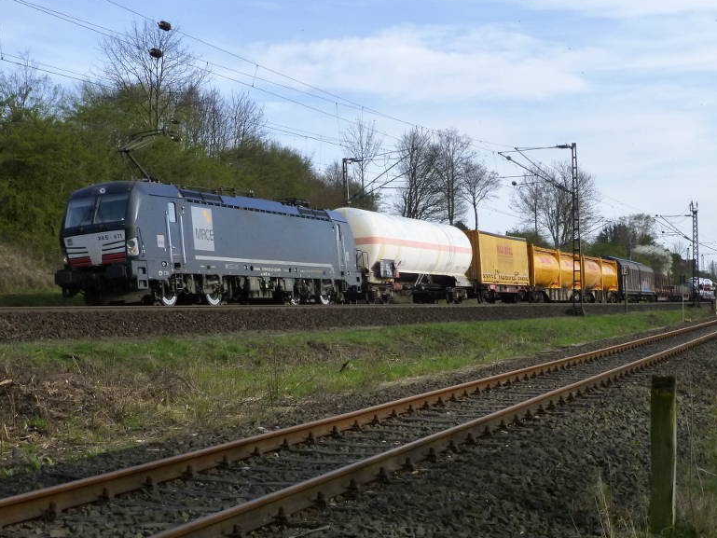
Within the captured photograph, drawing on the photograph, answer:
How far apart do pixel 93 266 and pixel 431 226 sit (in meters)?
16.3

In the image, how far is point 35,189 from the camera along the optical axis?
108 feet

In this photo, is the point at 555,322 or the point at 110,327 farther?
the point at 555,322

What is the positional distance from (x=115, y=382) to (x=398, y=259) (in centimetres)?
2025

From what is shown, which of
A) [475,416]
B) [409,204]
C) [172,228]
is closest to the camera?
[475,416]

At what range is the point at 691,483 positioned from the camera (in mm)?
7469

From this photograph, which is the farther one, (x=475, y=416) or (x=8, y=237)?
(x=8, y=237)

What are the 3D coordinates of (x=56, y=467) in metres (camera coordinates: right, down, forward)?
(-2.65, 1.74, 7.50)

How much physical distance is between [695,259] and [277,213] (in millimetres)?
41910

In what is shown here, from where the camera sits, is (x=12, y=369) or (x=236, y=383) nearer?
(x=12, y=369)

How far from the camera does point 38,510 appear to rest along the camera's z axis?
5.83m

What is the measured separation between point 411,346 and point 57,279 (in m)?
8.69

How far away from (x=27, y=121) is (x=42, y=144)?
5.12ft

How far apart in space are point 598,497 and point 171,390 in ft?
22.3

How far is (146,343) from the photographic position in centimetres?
1451

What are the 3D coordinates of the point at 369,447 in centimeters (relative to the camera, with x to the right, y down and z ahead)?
(11, 175, 838)

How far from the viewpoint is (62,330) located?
15465 mm

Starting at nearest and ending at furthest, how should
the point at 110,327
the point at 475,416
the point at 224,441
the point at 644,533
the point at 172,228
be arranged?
1. the point at 644,533
2. the point at 224,441
3. the point at 475,416
4. the point at 110,327
5. the point at 172,228

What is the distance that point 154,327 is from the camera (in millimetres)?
16828

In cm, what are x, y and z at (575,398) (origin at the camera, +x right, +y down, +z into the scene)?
(312, 186, 1223)

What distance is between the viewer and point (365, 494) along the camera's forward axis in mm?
6467

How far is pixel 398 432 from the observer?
927cm

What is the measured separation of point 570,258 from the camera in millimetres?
48098
